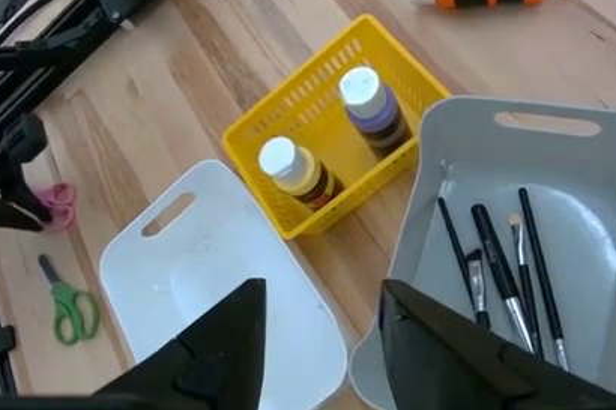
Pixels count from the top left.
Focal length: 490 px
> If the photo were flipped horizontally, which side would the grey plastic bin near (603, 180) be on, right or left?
left
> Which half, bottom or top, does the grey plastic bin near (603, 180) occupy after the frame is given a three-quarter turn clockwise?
top
